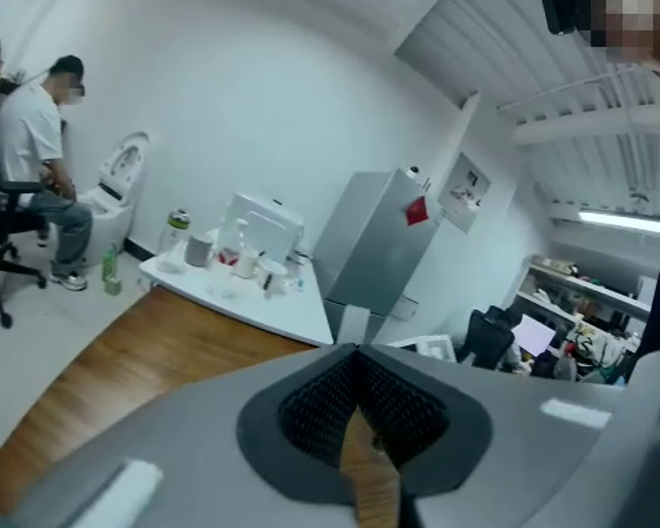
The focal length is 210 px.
What is the depth value of the spot at (361, 58)? [feet]
=> It's 3.8 ft away.
depth from camera for the spot at (507, 130)
[feet]
=> 4.8 ft.
In this image, which is closer: the spot at (435, 271) or the spot at (364, 299)?
=> Should be the spot at (364, 299).
what is distance of the spot at (287, 169) to the camera
[feet]
=> It's about 4.4 ft away.
How long would a straight line from the spot at (435, 271) to the spot at (364, 299) be? [feet]
=> My estimate is 2.8 ft.
The spot at (390, 138) — depth? [feet]
=> It's about 4.6 ft away.
